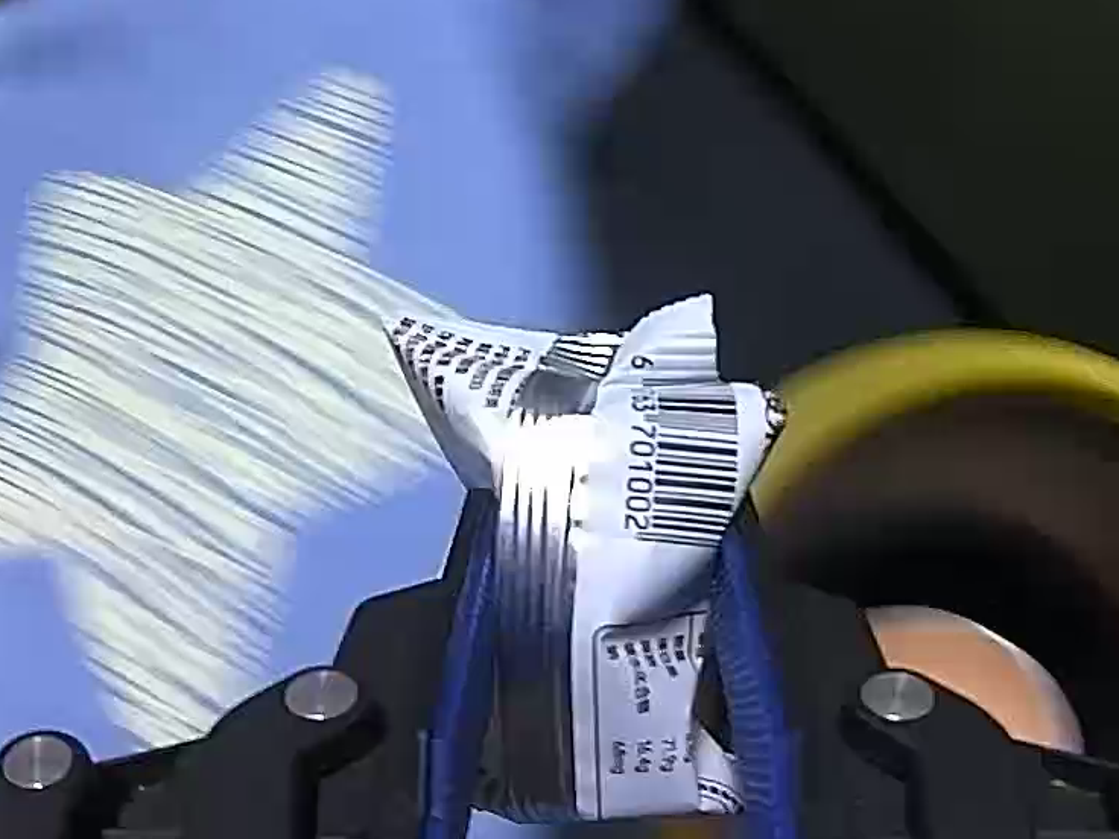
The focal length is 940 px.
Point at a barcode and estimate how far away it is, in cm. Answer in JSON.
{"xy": [692, 464], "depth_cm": 11.1}
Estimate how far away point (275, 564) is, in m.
0.23
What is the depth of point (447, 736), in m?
0.07
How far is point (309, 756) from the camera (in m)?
0.07
